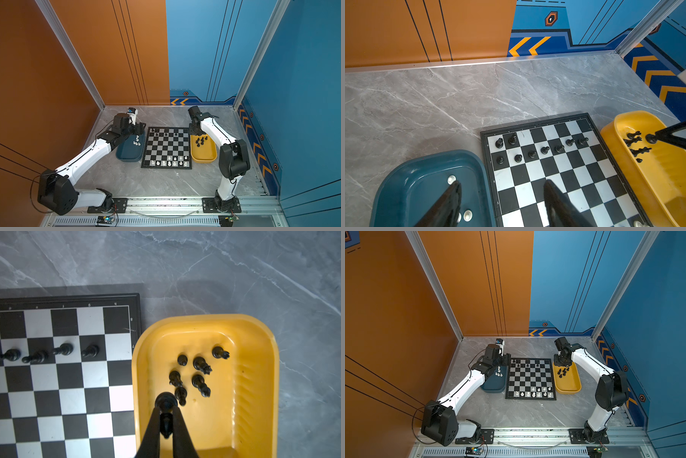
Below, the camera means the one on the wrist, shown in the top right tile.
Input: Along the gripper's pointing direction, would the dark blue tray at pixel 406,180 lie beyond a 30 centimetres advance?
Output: No.
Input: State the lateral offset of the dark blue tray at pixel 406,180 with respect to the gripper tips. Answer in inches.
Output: Left: 7.0 inches.
